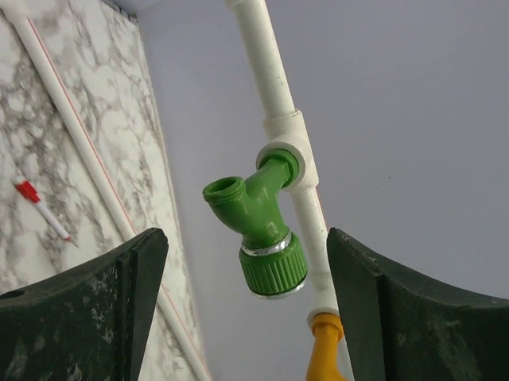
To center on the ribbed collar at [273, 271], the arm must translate right.
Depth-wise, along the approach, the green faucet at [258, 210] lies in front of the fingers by 1.3 centimetres.
